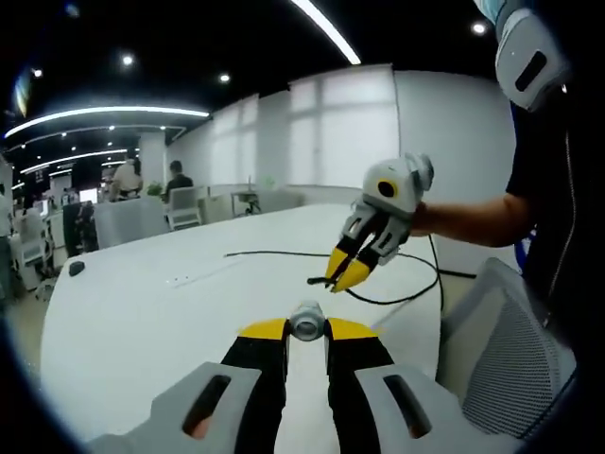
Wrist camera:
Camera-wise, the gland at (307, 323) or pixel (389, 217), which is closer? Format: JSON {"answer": "gland at (307, 323)"}
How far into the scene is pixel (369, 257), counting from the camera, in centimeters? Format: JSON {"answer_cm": 23.0}
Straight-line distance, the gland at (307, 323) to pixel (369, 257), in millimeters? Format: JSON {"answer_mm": 142}
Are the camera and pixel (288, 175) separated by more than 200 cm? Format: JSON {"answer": true}
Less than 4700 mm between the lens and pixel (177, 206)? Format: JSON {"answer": true}
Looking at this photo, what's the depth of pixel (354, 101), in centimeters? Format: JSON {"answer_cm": 229.9}
